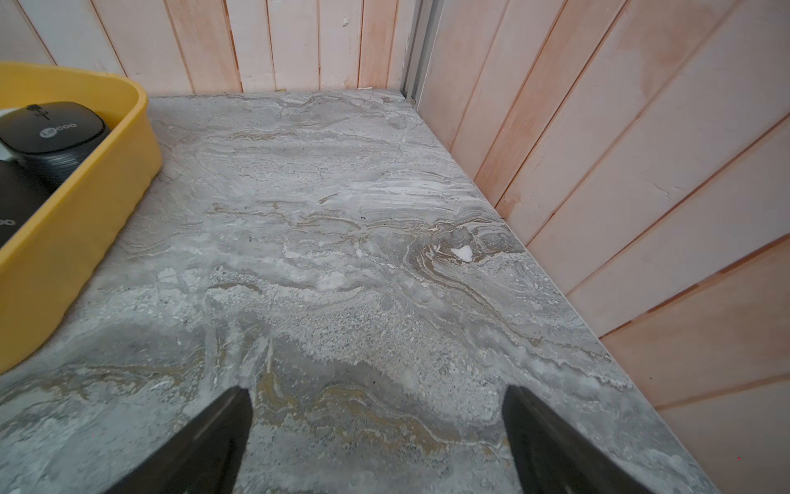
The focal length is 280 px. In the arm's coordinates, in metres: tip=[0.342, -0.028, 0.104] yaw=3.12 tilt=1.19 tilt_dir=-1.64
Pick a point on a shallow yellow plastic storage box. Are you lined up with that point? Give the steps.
Shallow yellow plastic storage box: at (53, 252)
Where the gripper would land if lowered vertically: (361, 447)
Error right in the image: about -0.189 m
Error up in the image: about 0.077 m
Image right, in the arm's axes = (cos(yaw), sin(yaw)) = (cos(3.12), sin(3.12)) = (-1.000, 0.022)
Image up, in the arm's axes = (-sin(yaw), cos(yaw)) = (-0.022, -1.000)
Move = error right * image right + error up * image up = -0.189 * (-1.000, 0.022) + 0.077 * (-0.022, -1.000) = (0.187, -0.081) m
New position = tip + move = (0.342, -0.028) + (0.187, -0.081) = (0.529, -0.109) m
Distance to move = sqrt(0.187^2 + (-0.081)^2) = 0.204 m
Lined up (within 0.02 m)? 0.204 >= 0.02, so no
